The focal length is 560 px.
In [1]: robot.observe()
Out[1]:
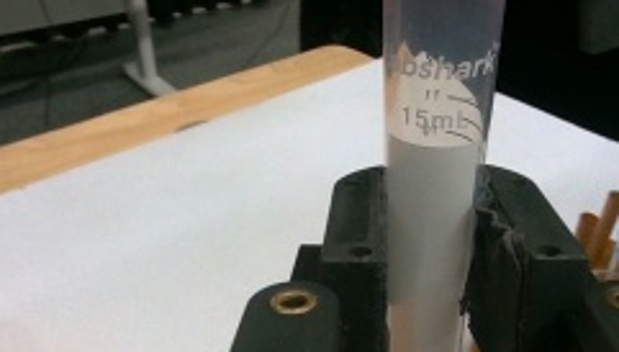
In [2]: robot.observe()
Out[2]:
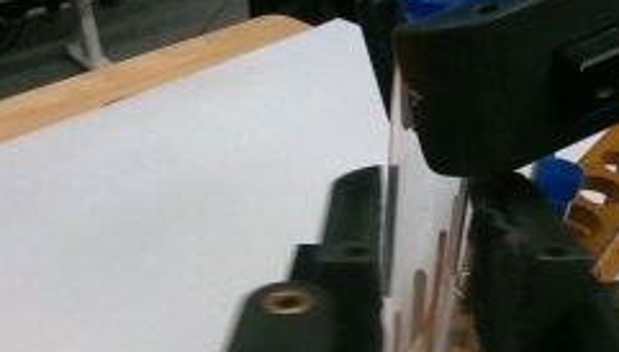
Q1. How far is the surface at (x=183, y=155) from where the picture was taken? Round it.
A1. 40 centimetres

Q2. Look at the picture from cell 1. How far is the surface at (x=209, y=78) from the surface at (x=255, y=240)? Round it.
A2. 165 centimetres

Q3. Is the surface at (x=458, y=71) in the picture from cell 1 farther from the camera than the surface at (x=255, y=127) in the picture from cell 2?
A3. No

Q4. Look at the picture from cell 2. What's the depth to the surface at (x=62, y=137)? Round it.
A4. 42 centimetres

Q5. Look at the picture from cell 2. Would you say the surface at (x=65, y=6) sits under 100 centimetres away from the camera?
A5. No

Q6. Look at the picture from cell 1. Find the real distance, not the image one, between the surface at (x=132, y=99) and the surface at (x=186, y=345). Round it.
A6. 165 centimetres

